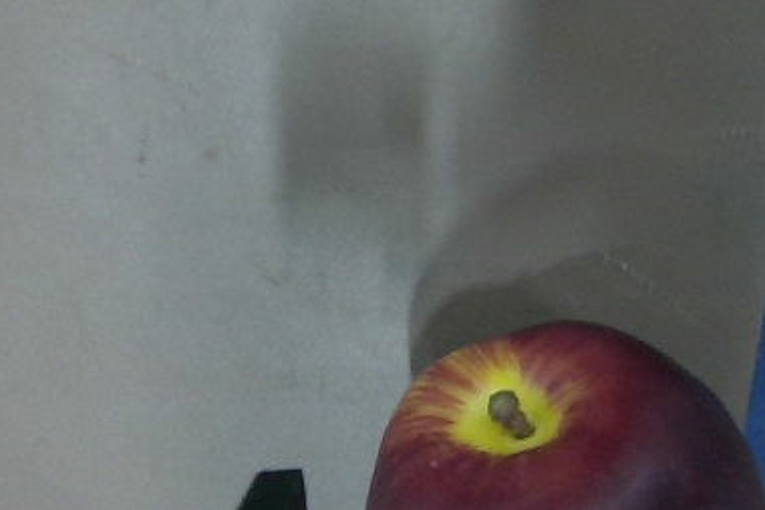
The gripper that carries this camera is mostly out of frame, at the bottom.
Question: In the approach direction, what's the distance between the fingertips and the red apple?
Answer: 0.6 cm

